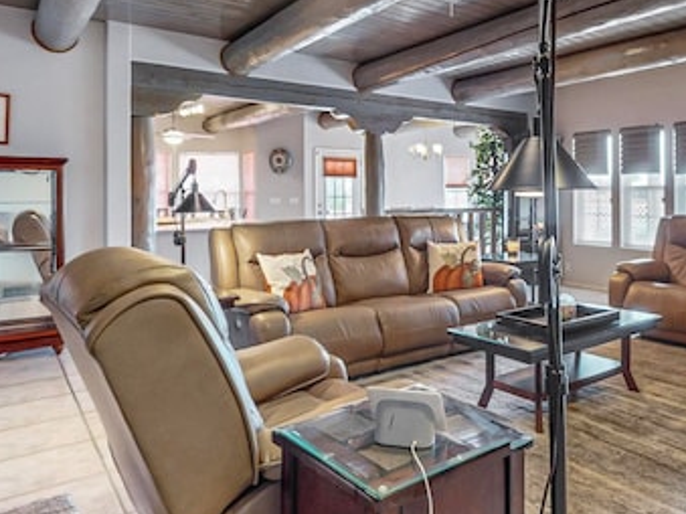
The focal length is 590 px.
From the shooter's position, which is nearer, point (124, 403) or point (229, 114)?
point (124, 403)

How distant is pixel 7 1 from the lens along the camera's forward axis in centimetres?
469

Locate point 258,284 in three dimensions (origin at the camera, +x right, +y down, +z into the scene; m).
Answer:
(-0.51, 0.16, 4.00)

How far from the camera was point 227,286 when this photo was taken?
162 inches

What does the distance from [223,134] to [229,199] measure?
1.20 metres

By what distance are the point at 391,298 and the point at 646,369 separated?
1820 mm

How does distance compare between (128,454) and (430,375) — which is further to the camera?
(430,375)

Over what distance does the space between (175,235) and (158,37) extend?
110 inches

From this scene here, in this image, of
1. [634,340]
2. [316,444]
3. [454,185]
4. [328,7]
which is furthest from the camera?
[454,185]

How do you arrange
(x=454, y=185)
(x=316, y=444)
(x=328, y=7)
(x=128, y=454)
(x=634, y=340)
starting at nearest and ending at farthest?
(x=316, y=444)
(x=128, y=454)
(x=328, y=7)
(x=634, y=340)
(x=454, y=185)

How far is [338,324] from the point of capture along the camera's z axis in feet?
12.5

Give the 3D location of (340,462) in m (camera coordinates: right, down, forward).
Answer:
(0.01, 0.41, 1.26)

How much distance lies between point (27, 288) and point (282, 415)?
142 inches

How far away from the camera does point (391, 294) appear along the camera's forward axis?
445 cm

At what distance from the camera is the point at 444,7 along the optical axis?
4.43 meters

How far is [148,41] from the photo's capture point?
206 inches

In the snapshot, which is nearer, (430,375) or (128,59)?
(430,375)

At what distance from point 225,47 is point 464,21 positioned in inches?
85.9

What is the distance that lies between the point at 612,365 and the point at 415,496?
2683 mm

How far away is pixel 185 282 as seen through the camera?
1485 mm

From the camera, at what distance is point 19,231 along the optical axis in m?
4.94

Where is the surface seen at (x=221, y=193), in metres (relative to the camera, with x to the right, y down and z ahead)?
(-2.13, -1.21, 11.32)

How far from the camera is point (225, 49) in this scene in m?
5.45
